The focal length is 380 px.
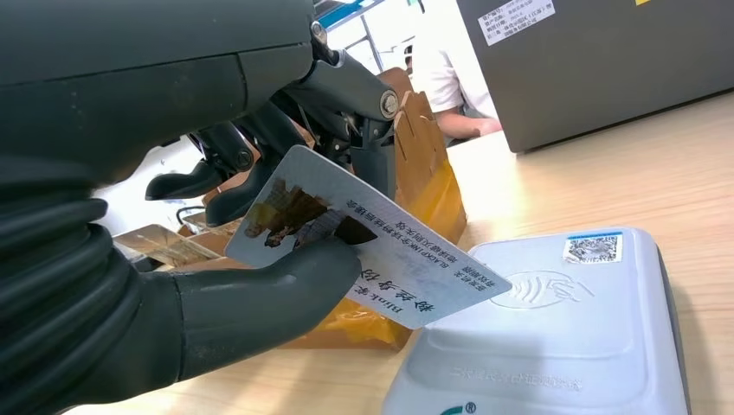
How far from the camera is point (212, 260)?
25.1 centimetres
